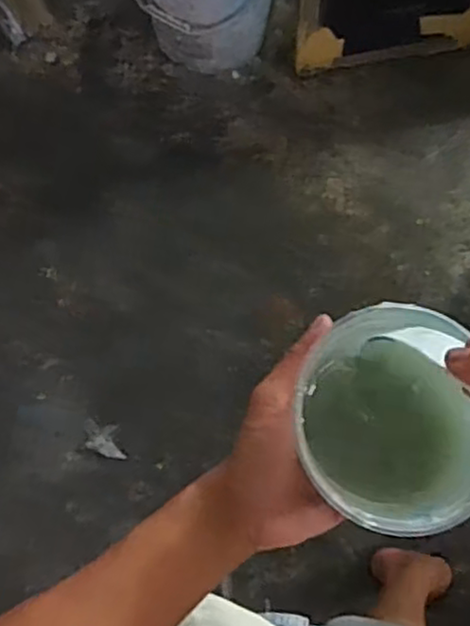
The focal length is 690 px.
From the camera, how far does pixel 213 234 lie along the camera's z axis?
1.48m

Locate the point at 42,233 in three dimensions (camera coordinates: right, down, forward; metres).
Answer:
(-0.414, -0.172, 1.471)

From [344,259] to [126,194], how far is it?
0.49 meters

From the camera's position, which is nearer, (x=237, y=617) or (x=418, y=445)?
(x=418, y=445)

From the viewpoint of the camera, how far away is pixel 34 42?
153.6 cm

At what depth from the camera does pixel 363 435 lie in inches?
15.88

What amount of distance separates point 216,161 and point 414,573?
908 millimetres

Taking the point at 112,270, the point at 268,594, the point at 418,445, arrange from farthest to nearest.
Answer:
the point at 112,270 > the point at 268,594 > the point at 418,445

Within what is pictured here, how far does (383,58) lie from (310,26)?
0.21 meters

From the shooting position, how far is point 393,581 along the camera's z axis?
1.16m

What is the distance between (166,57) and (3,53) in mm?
372

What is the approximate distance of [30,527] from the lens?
132.4cm

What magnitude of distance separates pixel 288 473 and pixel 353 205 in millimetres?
1108

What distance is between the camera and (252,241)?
1470mm

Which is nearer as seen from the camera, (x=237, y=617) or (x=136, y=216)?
(x=237, y=617)

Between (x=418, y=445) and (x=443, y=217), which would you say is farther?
(x=443, y=217)

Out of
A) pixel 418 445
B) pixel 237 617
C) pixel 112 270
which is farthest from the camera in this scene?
pixel 112 270

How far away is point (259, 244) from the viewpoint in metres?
1.46

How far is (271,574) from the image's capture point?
1.31 meters

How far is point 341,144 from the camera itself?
56.18 inches

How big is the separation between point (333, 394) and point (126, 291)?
1.05m

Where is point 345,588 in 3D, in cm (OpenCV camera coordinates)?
(20.8, 51.7, 131.5)

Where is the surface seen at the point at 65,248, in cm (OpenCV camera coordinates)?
(-36.1, -13.9, 146.2)
